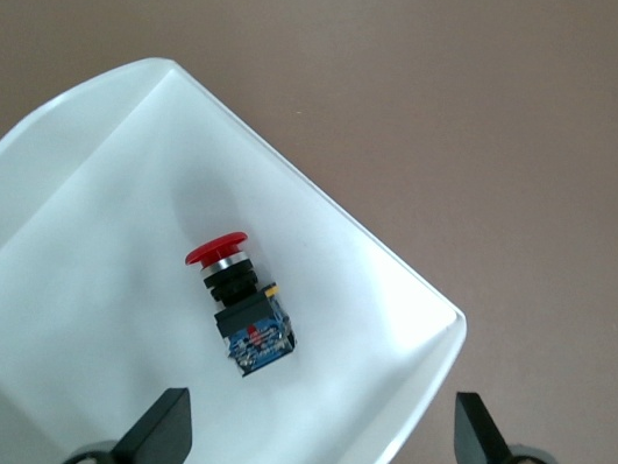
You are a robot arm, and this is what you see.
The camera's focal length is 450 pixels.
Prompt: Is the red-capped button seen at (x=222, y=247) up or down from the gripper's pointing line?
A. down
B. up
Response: B. up

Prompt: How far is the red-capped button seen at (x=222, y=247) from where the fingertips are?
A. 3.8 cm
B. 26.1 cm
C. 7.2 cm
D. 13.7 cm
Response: D. 13.7 cm

